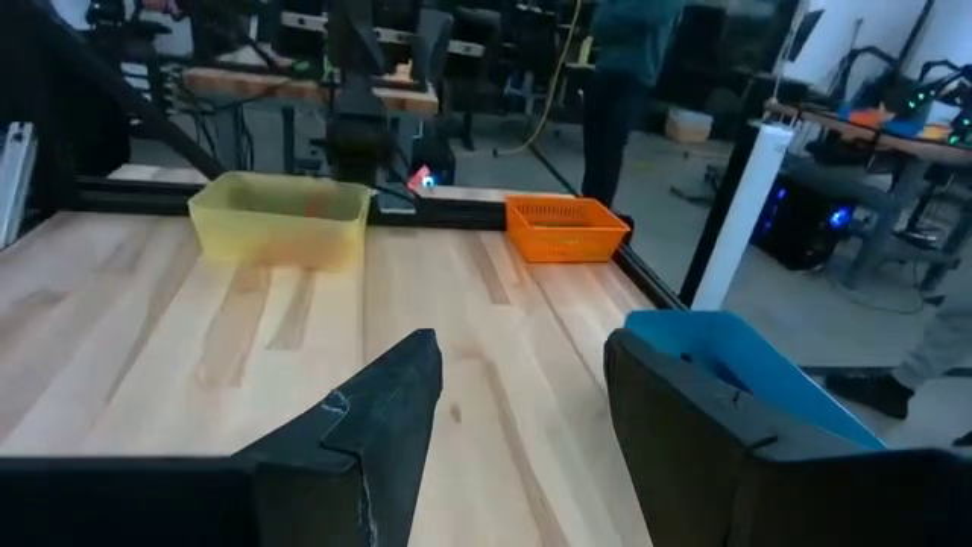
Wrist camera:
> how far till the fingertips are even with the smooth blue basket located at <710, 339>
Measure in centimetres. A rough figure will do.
34
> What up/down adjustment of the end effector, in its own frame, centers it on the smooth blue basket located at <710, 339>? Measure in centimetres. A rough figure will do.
down: 18
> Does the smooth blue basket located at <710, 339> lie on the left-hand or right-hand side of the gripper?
right
